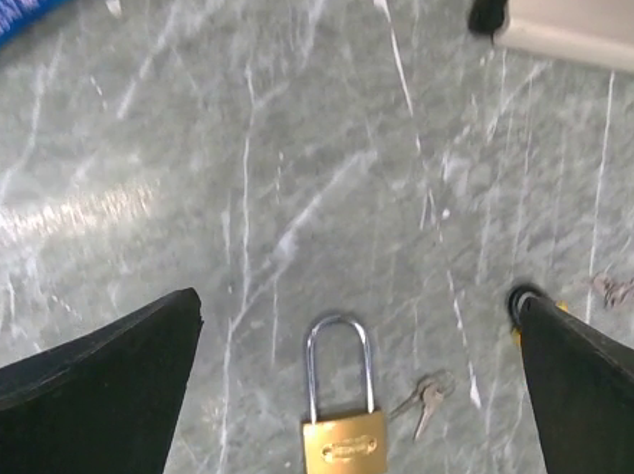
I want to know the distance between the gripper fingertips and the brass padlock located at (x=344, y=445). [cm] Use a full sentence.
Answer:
The brass padlock located at (x=344, y=445) is located 26 cm from the end effector's fingertips.
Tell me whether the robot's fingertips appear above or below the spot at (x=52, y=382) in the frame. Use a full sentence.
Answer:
The robot's fingertips appear above the spot at (x=52, y=382) in the frame.
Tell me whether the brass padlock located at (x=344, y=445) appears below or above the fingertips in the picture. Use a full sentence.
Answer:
The brass padlock located at (x=344, y=445) appears below the fingertips in the picture.
